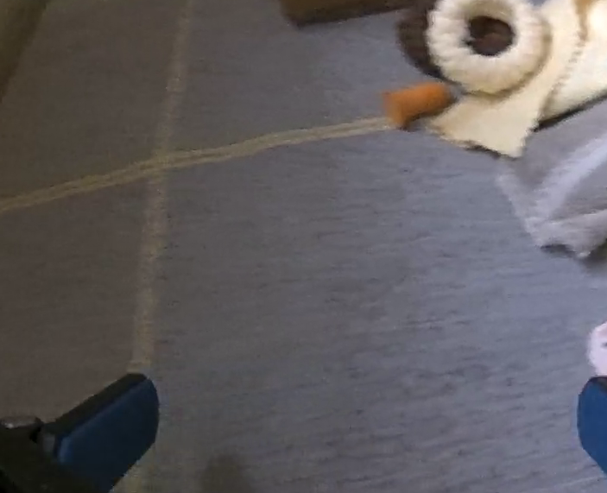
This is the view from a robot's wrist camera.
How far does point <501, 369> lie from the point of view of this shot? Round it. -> It's roughly 6 in from the lens.
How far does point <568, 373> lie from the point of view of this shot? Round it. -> It's roughly 6 in from the lens.
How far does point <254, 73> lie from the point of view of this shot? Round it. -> It's roughly 10 in from the lens.
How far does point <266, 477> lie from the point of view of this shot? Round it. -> It's roughly 6 in from the lens.
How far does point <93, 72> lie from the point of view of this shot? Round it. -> It's roughly 12 in from the lens.
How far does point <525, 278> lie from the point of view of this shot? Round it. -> It's roughly 7 in from the lens.
